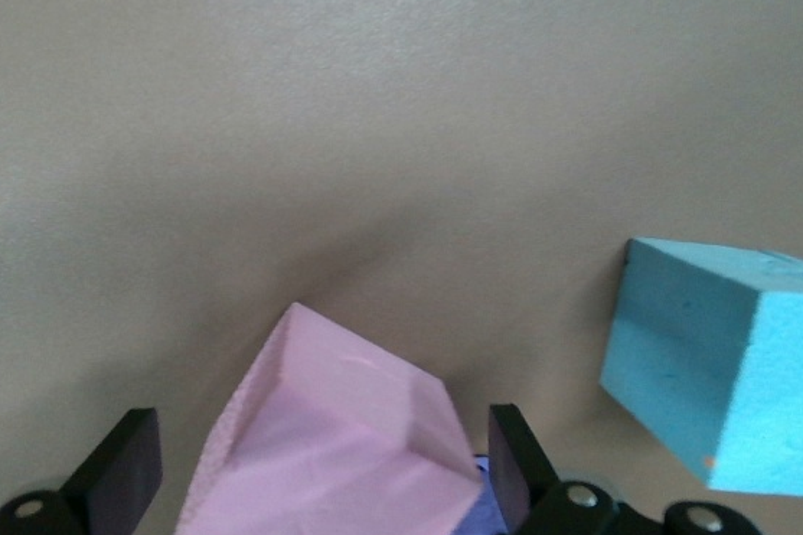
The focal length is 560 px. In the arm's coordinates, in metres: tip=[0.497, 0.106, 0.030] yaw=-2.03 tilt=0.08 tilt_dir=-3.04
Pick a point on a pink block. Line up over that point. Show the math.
Pink block: at (338, 452)
Where the gripper would land: (325, 413)
Gap right in the picture: about 0.003 m
Gap up in the picture: about 0.013 m, after correcting for the viewing angle (in raw pixels, the point is below the landing spot)
Picture right, in the arm's axes = (cos(yaw), sin(yaw)) = (cos(-2.03), sin(-2.03)) = (-0.443, -0.896)
Picture up, in the arm's axes = (-sin(yaw), cos(yaw)) = (0.896, -0.443)
Move = gap right * picture right + gap up * picture up = 0.003 * (-0.443, -0.896) + 0.013 * (0.896, -0.443) = (0.010, -0.008) m
New position = tip + move = (0.497, 0.106) + (0.010, -0.008) = (0.507, 0.098) m
Length of the move = sqrt(0.010^2 + (-0.008)^2) = 0.013 m
Lined up before moving (within 0.02 m)? 0.013 < 0.02, so yes
